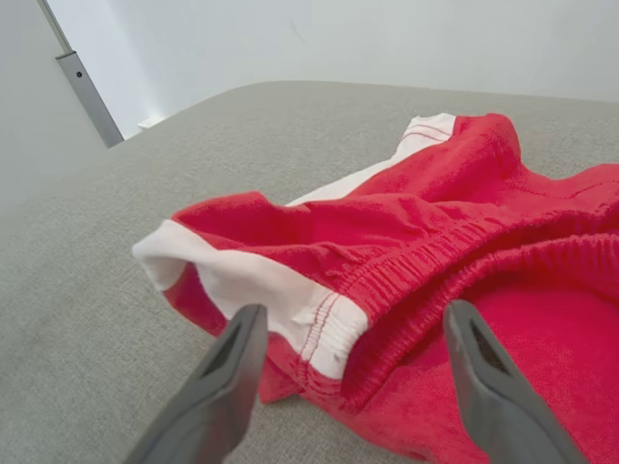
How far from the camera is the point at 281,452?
16.8 cm

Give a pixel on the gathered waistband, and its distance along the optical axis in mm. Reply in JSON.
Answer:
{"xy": [606, 257], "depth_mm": 139}

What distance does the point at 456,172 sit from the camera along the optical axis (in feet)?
0.71

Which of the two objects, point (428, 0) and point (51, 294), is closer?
point (51, 294)

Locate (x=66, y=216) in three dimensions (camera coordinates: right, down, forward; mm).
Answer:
(-220, -11, 443)

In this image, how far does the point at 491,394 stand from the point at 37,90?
1310mm

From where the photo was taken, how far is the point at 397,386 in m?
0.15

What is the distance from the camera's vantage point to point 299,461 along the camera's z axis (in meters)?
0.16

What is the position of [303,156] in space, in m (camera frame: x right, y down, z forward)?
(-0.004, -0.062, 0.391)

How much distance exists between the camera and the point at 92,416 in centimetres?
22.3

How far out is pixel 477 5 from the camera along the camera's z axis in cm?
55.1

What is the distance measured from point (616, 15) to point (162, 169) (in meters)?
0.49

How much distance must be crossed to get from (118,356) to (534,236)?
21.9 centimetres

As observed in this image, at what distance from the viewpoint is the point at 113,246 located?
0.36 meters

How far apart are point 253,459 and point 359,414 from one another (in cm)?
5.0

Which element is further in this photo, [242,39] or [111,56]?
[111,56]

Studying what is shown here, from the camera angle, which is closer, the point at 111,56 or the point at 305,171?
the point at 305,171

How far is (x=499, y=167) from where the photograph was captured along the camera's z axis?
23.5 centimetres
